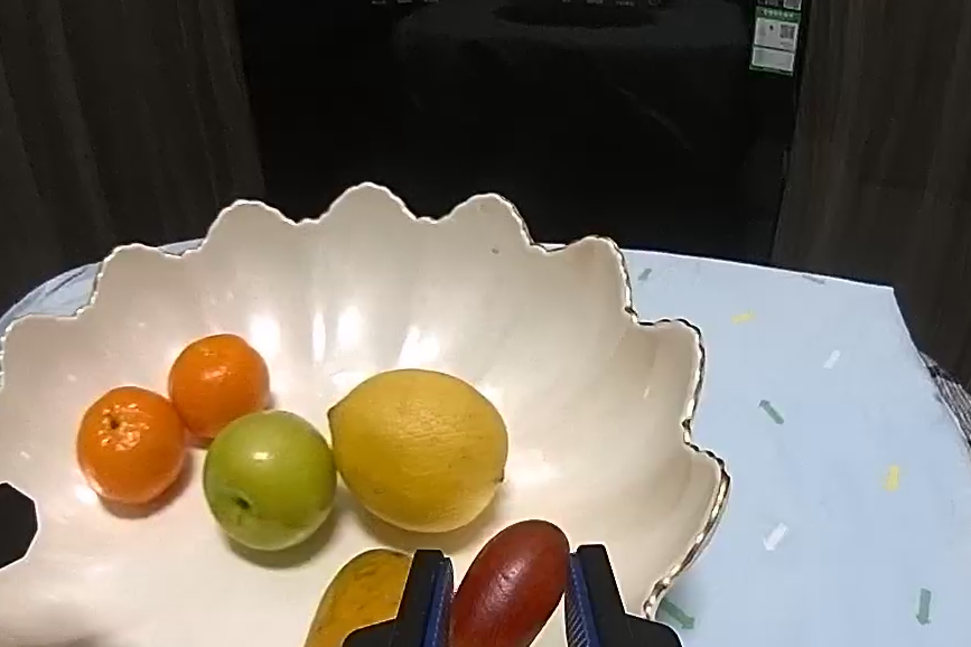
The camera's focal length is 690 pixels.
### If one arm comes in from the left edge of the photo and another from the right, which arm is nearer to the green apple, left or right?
left

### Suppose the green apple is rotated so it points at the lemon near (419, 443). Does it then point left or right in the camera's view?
right

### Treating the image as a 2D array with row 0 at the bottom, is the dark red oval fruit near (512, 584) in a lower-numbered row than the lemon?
yes

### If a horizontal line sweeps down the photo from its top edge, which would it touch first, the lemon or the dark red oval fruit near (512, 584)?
the lemon

